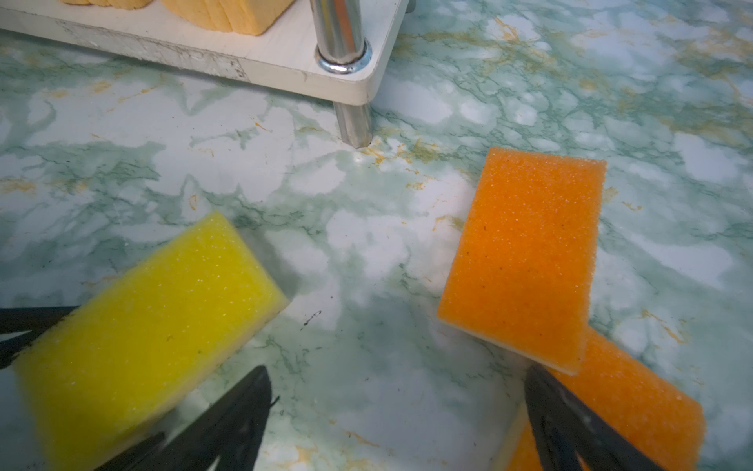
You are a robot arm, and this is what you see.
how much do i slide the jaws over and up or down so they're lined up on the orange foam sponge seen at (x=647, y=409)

0.12m to the right and 0.04m down should do it.

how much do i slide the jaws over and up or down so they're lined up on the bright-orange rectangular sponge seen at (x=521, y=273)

0.07m to the right and 0.00m up should do it.

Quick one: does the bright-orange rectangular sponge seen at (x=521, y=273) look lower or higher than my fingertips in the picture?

The bright-orange rectangular sponge seen at (x=521, y=273) is higher in the picture.

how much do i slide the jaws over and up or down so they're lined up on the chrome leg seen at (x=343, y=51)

0.03m to the left and 0.10m up should do it.

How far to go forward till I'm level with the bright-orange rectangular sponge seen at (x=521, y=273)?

Roughly 0.05m.

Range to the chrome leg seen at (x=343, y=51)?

Its depth is about 0.14m.

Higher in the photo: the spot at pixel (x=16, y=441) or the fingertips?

In the photo, the fingertips appear higher than the spot at pixel (x=16, y=441).

